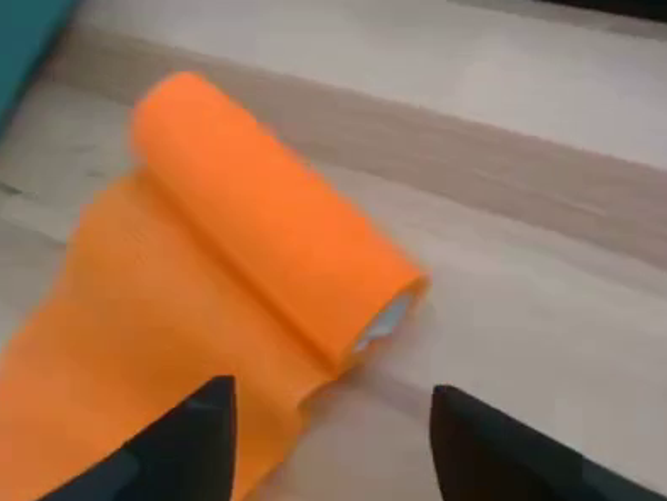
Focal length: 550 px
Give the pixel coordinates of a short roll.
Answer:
column 275, row 214
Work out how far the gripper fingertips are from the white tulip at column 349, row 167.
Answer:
not in this picture
